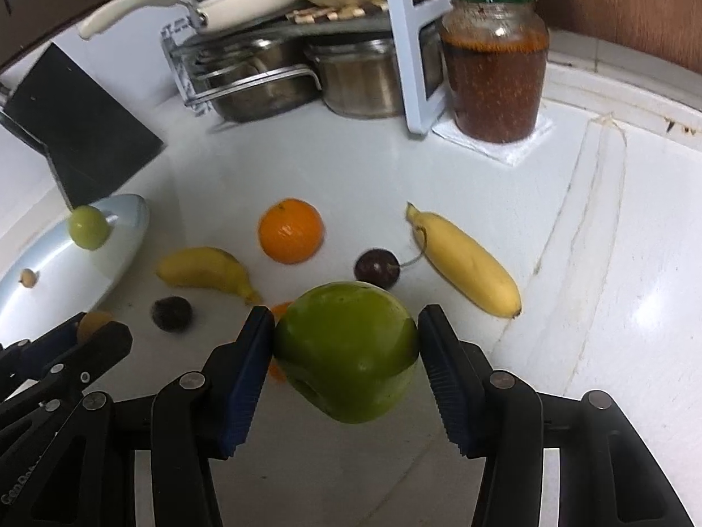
Prompt: If the orange @ (291, 228) gets picked up only if it is not farther from the camera than the large green fruit @ (345, 344), does the orange @ (291, 228) get picked up?
a: yes
b: no
Response: b: no

Prompt: If the picture loses rows of pixels from its bottom, does the orange @ (291, 228) outlast the large green fruit @ (345, 344)?
a: yes
b: no
Response: a: yes

Prompt: If the camera faces along -z, as in OpenGL, which would have the larger z coordinate, the dark round fruit @ (376, 267) or the large green fruit @ (345, 344)?
a: the dark round fruit
b: the large green fruit
Response: b: the large green fruit

Prompt: If the gripper ignored the item closer to the image's bottom edge, which of the orange @ (291, 228) or the large green fruit @ (345, 344) would it pick?
a: the orange
b: the large green fruit
Response: a: the orange

